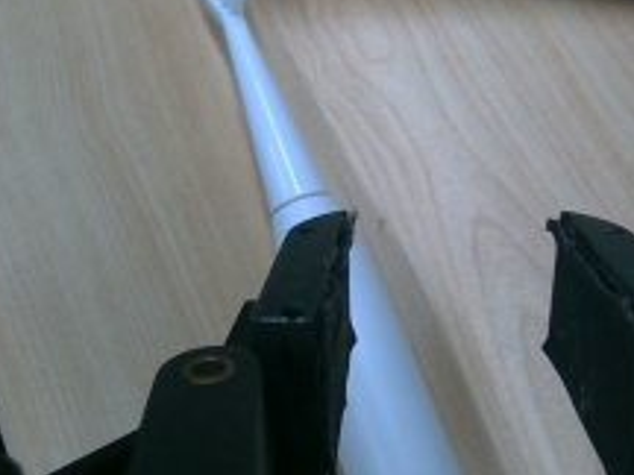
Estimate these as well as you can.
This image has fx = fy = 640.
Locate a toothbrush and estimate the distance from the camera (inches).
262,104, 7 in
distance from point 459,209 to point 180,335? In inches, please. Roughly is fine.
3 in
